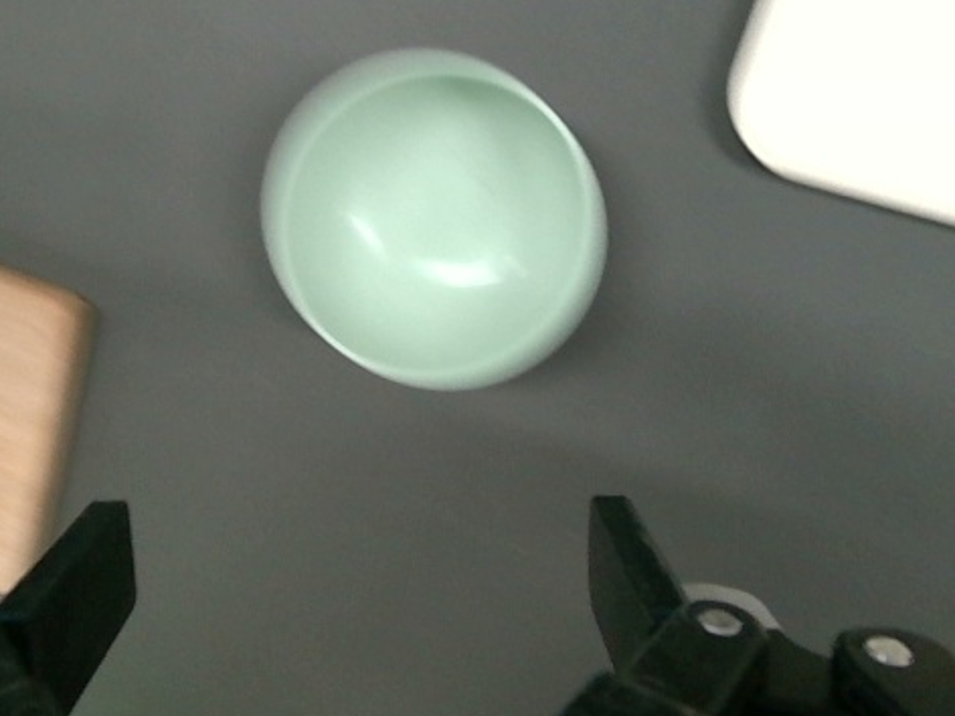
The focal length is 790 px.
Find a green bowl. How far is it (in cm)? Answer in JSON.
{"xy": [436, 205], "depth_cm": 36.4}
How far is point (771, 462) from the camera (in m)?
0.375
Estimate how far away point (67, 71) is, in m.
0.387
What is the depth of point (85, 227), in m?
0.402
